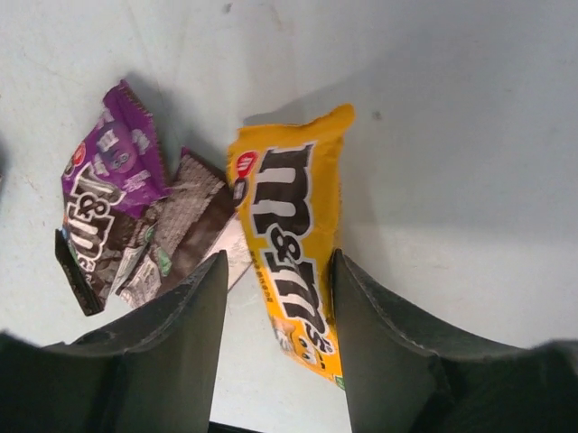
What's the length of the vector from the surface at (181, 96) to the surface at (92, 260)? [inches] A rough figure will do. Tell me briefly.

It comes to 4 in.

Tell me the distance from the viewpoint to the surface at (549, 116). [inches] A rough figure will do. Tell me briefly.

Close to 5 in.

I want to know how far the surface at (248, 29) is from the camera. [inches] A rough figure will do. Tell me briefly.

Maybe 6 in.

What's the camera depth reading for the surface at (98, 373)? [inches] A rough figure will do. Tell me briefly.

Close to 2 in.

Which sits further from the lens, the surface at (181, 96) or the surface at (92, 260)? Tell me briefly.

The surface at (92, 260) is the farther one.

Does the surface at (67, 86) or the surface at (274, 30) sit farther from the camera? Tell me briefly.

The surface at (67, 86) is further away.

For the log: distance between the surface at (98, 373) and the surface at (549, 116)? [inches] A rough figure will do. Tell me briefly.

I get 6 in.

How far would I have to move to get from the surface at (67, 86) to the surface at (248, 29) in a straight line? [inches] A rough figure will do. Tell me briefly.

Looks like 5 in.

